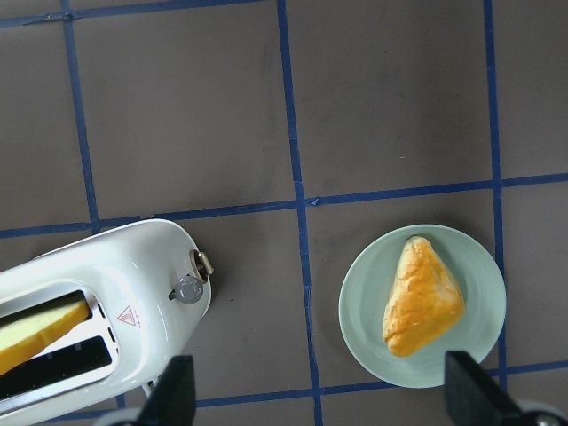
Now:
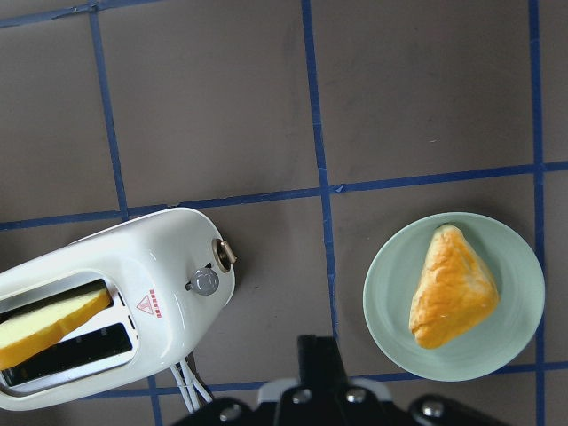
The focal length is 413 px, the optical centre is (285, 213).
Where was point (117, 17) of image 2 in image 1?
[94, 27]
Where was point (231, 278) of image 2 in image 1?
[208, 290]
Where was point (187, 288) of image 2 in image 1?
[170, 298]
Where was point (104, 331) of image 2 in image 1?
[78, 346]
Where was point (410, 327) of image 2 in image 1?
[383, 335]
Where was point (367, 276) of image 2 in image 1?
[342, 287]
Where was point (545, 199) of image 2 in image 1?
[503, 212]
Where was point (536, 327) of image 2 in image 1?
[499, 334]
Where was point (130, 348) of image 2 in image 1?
[110, 362]
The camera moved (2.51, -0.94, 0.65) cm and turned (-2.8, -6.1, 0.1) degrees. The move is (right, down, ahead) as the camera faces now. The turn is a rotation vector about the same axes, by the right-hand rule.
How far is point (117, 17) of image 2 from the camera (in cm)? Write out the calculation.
In image 1: (94, 27)
Lens distortion: small
Corrected for the turn = (94, 27) rotated by (2.8, 6.1, -0.1) degrees = (141, 11)
Parallax in x = 141 − 117 = 24 px
Pixels from centre = 141 − 285 = -144 px
Depth = (focal length × move right − pixels from centre × move ahead) / parallax = (413 × 2.51 − (-144) × 0.65) / 24 = (1036.63 − (-93.6)) / 24 = 1130.23 / 24 = 47.1 cm
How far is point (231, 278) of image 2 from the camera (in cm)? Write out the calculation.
In image 1: (208, 290)
Lens distortion: small
Corrected for the turn = (208, 290) rotated by (2.8, 6.1, -0.1) degrees = (253, 268)
Parallax in x = 253 − 231 = 22 px
Pixels from centre = 253 − 285 = -32 px
Depth = (focal length × move right − pixels from centre × move ahead) / parallax = (413 × 2.51 − (-32) × 0.65) / 22 = (1036.63 − (-20.8)) / 22 = 1057.43 / 22 = 48.1 cm
